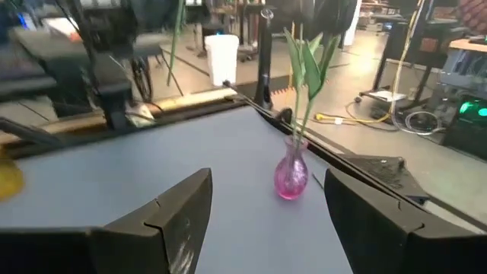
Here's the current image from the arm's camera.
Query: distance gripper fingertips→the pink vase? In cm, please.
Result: ~31.0 centimetres.
